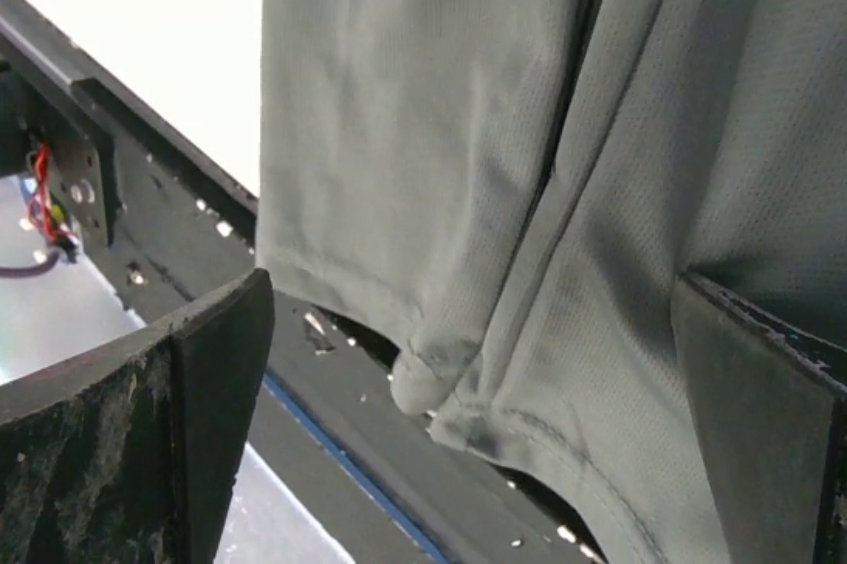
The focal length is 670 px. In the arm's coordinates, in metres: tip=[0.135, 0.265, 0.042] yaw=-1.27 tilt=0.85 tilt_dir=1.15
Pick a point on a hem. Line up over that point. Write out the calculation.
Hem: at (528, 439)
Spot straight below the gripper: (535, 254)
Gap right in the image ≈ -0.002 m
Gap up in the image ≈ -0.060 m
Image right, in the arm's axes = (cos(yaw), sin(yaw)) = (cos(-1.27), sin(-1.27)) = (0.296, -0.955)
Image up, in the arm's axes = (-sin(yaw), cos(yaw)) = (0.955, 0.296)
Move = gap right × image right + gap up × image up = -0.002 × (0.296, -0.955) + (-0.060) × (0.955, 0.296) = (-0.058, -0.016) m
New position = tip + move = (0.135, 0.265) + (-0.058, -0.016) = (0.077, 0.249) m
Distance to move = √((-0.058)² + (-0.016)²) = 0.060 m
Lined up already (within 0.02 m)? 0.060 ≥ 0.02, so no
